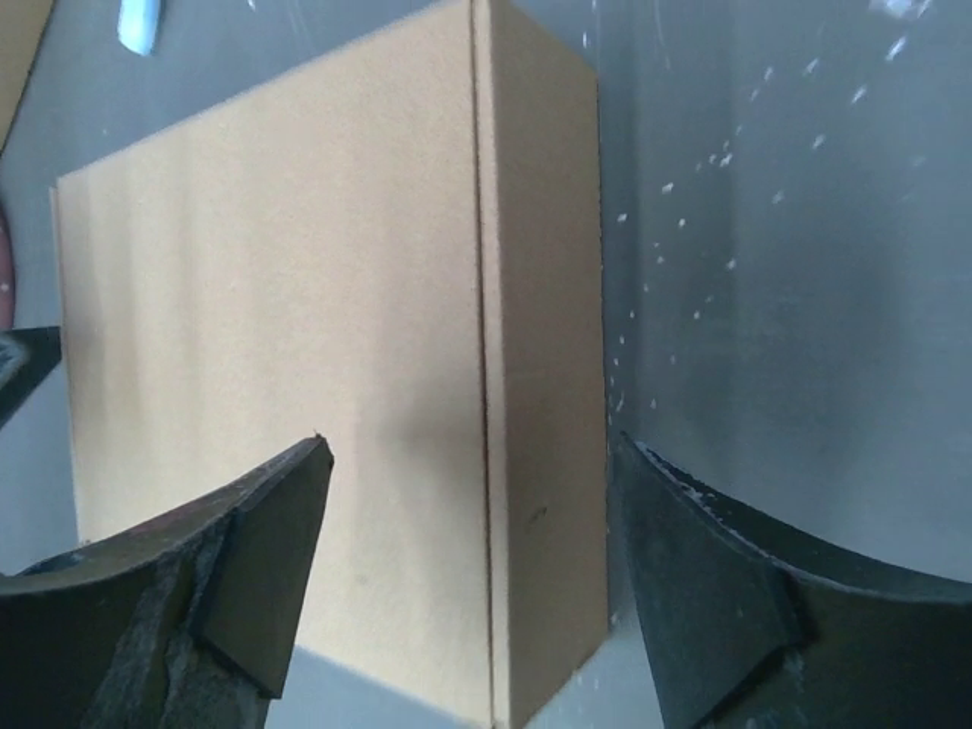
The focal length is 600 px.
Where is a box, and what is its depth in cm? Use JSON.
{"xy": [353, 254], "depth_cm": 16.1}
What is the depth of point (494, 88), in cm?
13.5
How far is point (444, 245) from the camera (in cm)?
14.4
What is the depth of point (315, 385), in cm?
17.5
